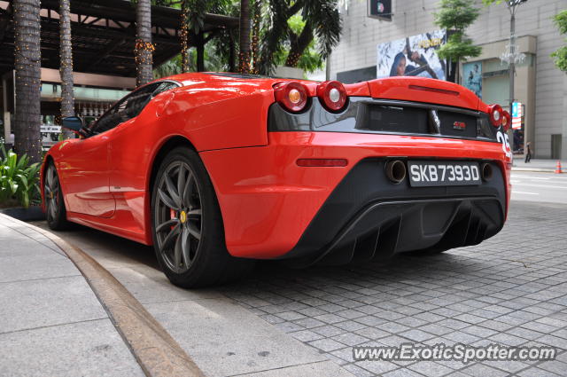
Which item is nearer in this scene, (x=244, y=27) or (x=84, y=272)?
(x=84, y=272)

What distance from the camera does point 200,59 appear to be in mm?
19000

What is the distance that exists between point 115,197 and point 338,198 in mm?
2015

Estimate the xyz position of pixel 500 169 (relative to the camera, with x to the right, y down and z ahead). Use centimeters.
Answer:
(143, -12, 345)

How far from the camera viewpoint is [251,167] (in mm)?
2658

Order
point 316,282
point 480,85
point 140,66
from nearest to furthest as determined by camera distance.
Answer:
point 316,282, point 140,66, point 480,85

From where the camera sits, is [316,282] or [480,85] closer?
[316,282]

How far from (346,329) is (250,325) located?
18.0 inches

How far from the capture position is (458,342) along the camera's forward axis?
7.52 ft

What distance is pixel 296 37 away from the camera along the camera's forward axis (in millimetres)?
18031

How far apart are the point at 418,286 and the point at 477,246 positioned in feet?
5.51

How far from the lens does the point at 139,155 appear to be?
3.58 meters

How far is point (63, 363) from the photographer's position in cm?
177

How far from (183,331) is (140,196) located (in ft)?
4.72

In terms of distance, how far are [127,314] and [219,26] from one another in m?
16.3

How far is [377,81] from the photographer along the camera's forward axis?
9.37ft

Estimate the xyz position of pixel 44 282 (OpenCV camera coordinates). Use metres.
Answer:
(-1.25, 0.49, 2.75)

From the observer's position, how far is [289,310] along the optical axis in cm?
279

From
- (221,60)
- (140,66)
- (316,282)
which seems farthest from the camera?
(221,60)

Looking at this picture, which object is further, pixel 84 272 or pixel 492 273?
pixel 492 273

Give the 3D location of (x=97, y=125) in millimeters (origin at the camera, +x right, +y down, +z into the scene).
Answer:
(-1660, -560, 4676)

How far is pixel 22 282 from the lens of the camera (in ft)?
9.07

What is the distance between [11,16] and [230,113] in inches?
633
